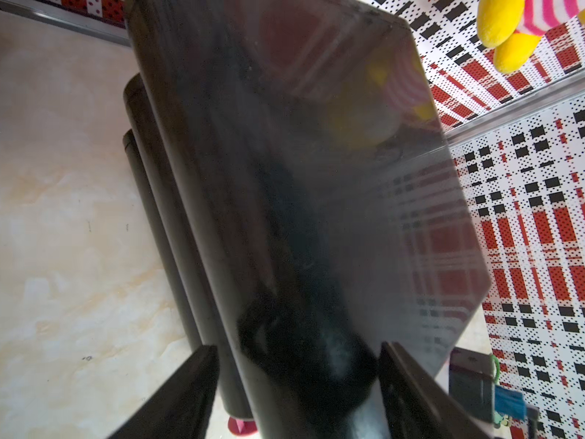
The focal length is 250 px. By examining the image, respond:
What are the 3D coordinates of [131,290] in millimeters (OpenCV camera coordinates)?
(-133, 55, 208)

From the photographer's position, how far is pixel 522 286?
0.566 meters

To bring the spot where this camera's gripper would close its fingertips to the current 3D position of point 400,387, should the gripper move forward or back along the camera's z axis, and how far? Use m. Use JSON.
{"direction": "back", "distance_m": 0.018}

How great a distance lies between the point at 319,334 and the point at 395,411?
0.034m

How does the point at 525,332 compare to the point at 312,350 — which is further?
the point at 525,332

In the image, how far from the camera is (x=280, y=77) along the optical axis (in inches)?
4.44

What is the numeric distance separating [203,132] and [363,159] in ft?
0.269

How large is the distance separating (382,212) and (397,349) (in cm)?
6.5

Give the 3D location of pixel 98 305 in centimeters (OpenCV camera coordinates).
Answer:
(-15.1, 6.3, 19.5)

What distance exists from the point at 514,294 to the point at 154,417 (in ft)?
2.540

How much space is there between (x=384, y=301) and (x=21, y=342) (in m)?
0.236

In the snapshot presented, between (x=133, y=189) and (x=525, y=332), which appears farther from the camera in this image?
(x=525, y=332)

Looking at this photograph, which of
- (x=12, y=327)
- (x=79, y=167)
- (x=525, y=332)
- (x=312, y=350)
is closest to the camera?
(x=312, y=350)

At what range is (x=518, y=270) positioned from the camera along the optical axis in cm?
57.0

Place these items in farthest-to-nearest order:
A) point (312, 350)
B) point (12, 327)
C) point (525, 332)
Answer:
1. point (525, 332)
2. point (12, 327)
3. point (312, 350)

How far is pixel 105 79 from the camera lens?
0.744ft

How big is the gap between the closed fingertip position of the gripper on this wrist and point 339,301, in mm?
26

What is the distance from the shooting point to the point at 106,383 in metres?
0.189

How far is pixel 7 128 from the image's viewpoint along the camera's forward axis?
0.606ft

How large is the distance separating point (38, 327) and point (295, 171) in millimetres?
212

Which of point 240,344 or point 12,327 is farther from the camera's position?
point 12,327

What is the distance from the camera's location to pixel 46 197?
7.45 inches

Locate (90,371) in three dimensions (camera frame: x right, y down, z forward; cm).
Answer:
(-14.9, 10.5, 18.5)

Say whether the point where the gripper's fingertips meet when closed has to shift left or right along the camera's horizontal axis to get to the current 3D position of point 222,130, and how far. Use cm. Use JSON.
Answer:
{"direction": "left", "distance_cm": 2.9}

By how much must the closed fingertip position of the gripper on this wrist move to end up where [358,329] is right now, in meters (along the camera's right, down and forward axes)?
(0.024, -0.009, 0.001)

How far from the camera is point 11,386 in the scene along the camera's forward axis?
0.538ft

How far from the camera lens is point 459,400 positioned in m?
0.162
